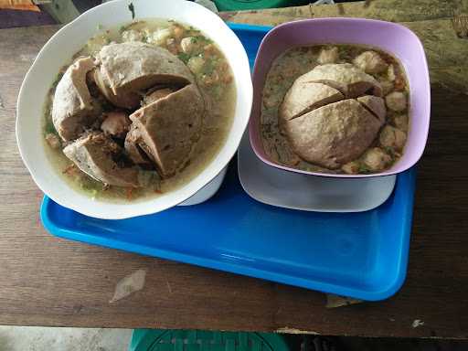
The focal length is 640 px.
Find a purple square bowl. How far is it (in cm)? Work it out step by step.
Position in the image: (351, 35)
Opposite edges: (258, 53), (430, 91)
Span in the image = sqrt((430 - 258)**2 + (91 - 53)**2) = 176 px
Real span ~ 16.7 cm
Distance from the camera = focal length * real span / span in the image = 640 * 16.7 / 176 = 60.7 cm
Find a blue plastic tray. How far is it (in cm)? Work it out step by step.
Position in the image: (266, 233)
Opposite edges: (41, 214), (406, 247)
Span in the image = sqrt((406 - 41)**2 + (247 - 214)**2) = 366 px
Real span ~ 34.0 cm
Distance from the camera = focal length * real span / span in the image = 640 * 34.0 / 366 = 59.5 cm
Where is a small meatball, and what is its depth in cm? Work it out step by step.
Position in the image: (370, 62)
Opposite edges: (355, 58), (387, 66)
Span in the image = sqrt((387 - 355)**2 + (66 - 58)**2) = 33 px
Real span ~ 3.1 cm
Distance from the camera = focal length * real span / span in the image = 640 * 3.1 / 33 = 60.1 cm
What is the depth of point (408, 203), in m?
0.58
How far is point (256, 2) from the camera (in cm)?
80.4
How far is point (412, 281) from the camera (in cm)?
58.3
